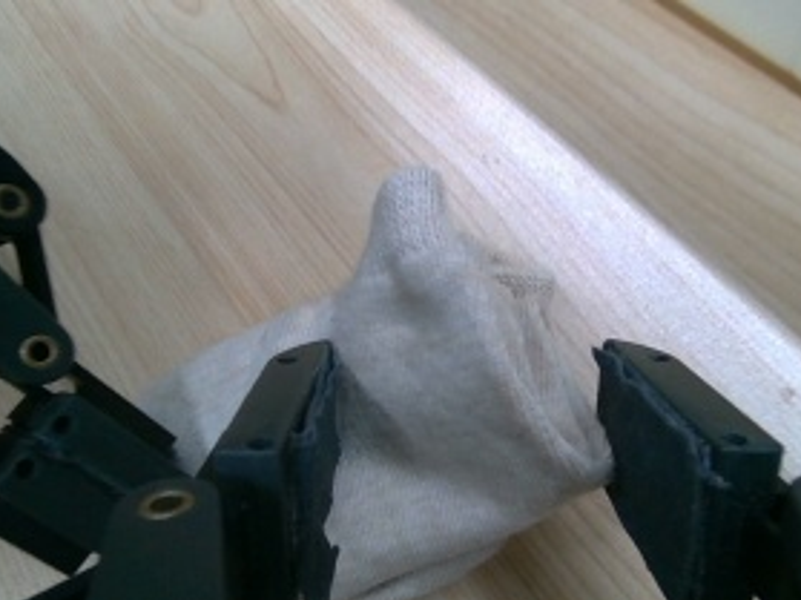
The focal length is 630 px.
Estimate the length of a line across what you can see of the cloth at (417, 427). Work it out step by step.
Actual size ≈ 4.8 cm
Opposite edges: (308, 305), (510, 532)
Size in pixels = √((510 − 308)² + (532 − 305)²) = 304 px
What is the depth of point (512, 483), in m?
0.09
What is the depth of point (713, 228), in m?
0.14
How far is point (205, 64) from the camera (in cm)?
17.8
